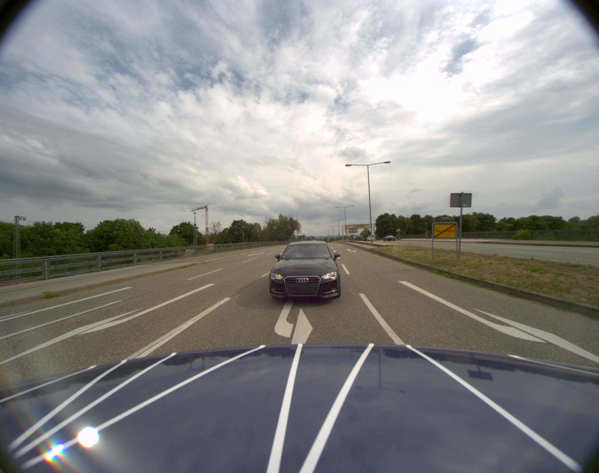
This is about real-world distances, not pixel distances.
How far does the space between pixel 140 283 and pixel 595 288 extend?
580 inches

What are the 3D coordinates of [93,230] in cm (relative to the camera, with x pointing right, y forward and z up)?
(-6418, 6508, 244)

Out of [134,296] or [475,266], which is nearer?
[134,296]

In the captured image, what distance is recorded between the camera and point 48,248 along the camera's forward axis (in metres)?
57.3

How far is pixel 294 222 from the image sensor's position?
70736 mm

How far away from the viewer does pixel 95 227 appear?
65.6 metres

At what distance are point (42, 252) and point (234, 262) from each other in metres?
76.5

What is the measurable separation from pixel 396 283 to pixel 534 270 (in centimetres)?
414

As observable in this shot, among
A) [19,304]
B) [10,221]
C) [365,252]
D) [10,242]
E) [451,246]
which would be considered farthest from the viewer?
[10,221]

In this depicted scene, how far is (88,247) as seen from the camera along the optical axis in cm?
6284

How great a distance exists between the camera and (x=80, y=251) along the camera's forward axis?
198 ft

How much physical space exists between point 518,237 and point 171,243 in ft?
270

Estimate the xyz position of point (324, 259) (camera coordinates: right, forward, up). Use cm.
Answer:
(76, 683, -67)

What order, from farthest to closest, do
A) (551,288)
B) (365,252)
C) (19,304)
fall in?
(365,252) → (19,304) → (551,288)

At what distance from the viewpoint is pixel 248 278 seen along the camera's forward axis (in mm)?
8954

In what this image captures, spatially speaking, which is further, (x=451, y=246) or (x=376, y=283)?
(x=451, y=246)

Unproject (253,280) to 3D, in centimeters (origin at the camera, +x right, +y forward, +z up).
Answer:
(-190, 840, -168)

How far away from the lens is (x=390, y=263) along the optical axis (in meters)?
11.8

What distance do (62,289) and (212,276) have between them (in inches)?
208

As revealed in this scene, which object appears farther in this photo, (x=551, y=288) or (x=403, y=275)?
(x=403, y=275)

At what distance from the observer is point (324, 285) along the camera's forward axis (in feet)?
15.9

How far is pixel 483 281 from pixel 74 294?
535 inches

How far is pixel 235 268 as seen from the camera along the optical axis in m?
12.3
